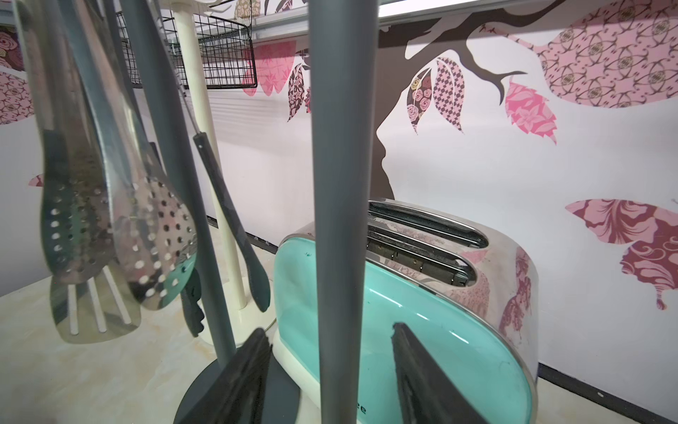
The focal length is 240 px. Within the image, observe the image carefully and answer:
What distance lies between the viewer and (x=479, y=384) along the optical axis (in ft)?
0.49

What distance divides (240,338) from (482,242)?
13.62 inches

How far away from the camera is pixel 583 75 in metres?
0.25

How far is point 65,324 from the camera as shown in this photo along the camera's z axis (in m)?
0.15

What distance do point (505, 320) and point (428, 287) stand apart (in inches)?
2.04

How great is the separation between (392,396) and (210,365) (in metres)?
0.26

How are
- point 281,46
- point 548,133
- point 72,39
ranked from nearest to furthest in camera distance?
point 72,39
point 548,133
point 281,46

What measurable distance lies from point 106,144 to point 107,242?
0.08m

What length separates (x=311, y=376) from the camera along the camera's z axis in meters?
0.28

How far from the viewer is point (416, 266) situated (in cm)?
23.3

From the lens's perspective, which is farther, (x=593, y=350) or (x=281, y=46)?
(x=281, y=46)

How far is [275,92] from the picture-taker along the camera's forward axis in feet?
1.54

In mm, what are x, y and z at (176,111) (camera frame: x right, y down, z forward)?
(-104, -58, 160)

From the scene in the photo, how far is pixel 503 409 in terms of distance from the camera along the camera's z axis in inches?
5.74

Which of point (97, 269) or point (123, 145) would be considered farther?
point (97, 269)

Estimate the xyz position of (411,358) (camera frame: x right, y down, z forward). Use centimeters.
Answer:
(2.6, 4.6, 7.6)

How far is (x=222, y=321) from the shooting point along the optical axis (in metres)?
0.23
